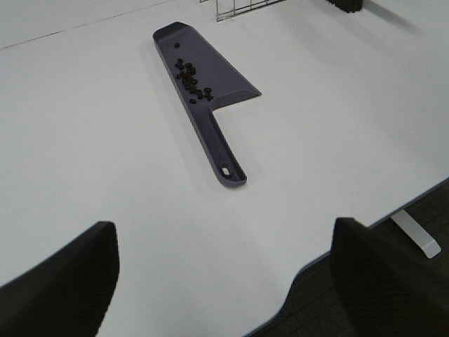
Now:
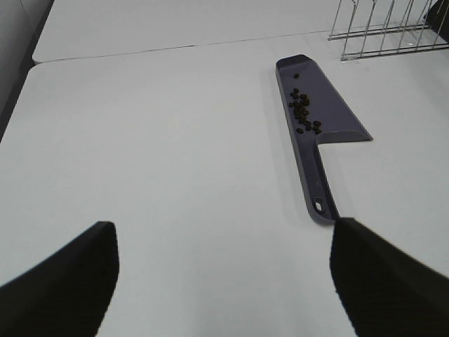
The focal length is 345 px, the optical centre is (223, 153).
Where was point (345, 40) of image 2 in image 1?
[216, 0]
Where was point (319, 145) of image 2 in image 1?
[214, 111]
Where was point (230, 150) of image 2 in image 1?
[126, 138]
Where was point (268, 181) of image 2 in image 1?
[172, 159]
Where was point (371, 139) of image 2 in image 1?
[260, 94]
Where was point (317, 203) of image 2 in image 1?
[224, 169]
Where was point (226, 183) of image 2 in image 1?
[130, 173]
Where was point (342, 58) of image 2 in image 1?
[217, 19]
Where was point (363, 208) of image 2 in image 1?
[265, 161]
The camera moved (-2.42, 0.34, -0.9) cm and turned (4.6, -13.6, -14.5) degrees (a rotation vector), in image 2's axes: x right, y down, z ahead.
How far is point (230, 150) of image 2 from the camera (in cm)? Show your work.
In image 1: (126, 138)
Lens distortion: small
With the camera's turn undone = (126, 138) rotated by (-4.6, 13.6, 14.5) degrees = (213, 153)
Shift in x = 213 - 230 = -17 px
Pixels from centre = 213 - 223 = -10 px
Depth = (focal length * move right - pixels from centre * move ahead) / shift = (345 * (-2.42) - (-10) * (-0.9)) / (-17) = (-834.9 - 9) / (-17) = -843.9 / (-17) = 49.6 cm
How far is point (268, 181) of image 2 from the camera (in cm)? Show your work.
In image 1: (172, 159)
Lens distortion: small
With the camera's turn undone = (172, 159) rotated by (-4.6, 13.6, 14.5) degrees = (250, 184)
Shift in x = 250 - 268 = -18 px
Pixels from centre = 250 - 223 = 27 px
Depth = (focal length * move right - pixels from centre * move ahead) / shift = (345 * (-2.42) - 27 * (-0.9)) / (-18) = (-834.9 - (-24.3)) / (-18) = -810.6 / (-18) = 45.0 cm
